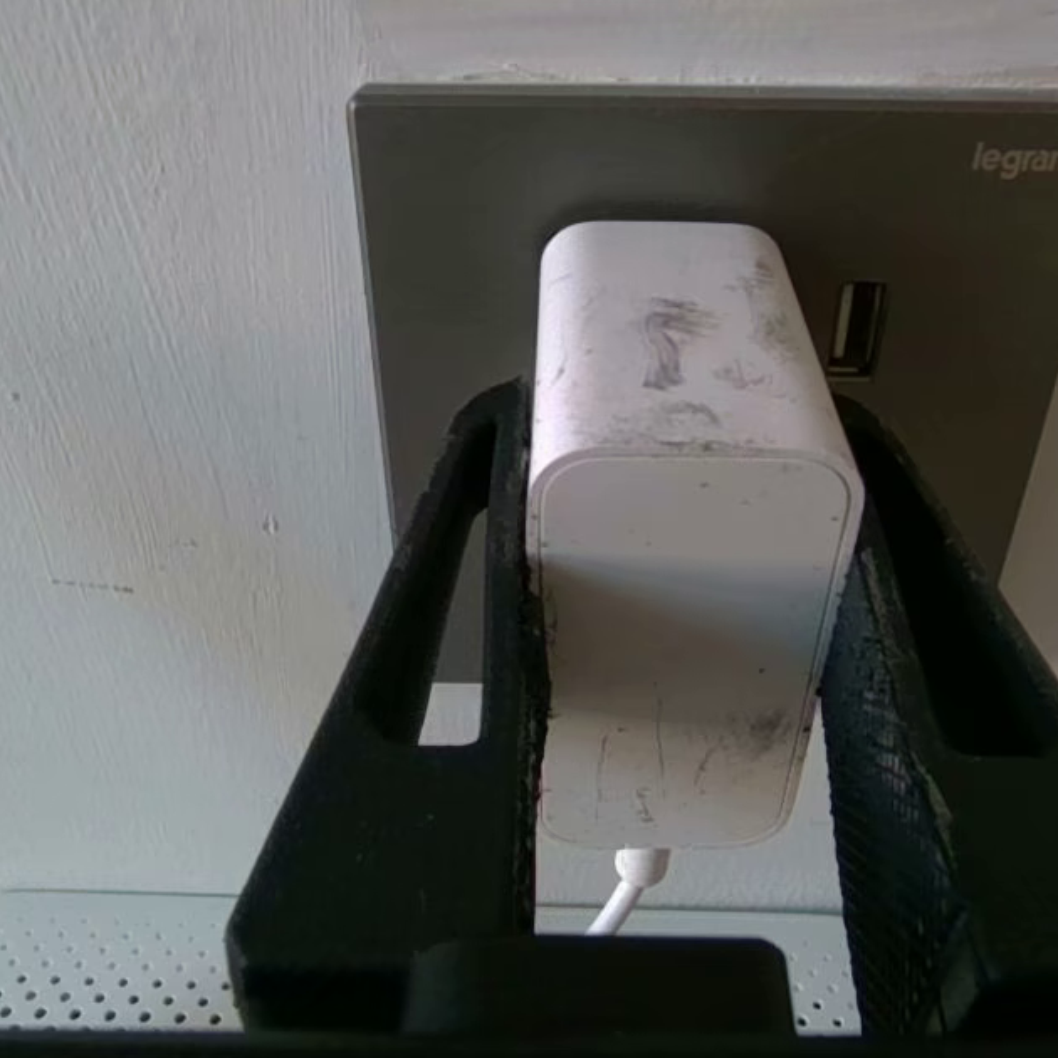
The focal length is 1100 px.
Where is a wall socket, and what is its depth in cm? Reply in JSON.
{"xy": [941, 220], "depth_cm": 13.1}
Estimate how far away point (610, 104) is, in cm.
12.5
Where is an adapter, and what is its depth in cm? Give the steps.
Position in the image: (692, 523)
Edge pixels: (526, 536), (857, 536)
Size in the image = 857 - 526 = 331 px
Physical size ≈ 2.9 cm
Distance from the camera = focal length * physical size / size in the image = 1100 * 2.9 / 331 = 9.6 cm
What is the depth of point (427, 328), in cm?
14.0
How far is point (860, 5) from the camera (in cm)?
12.5
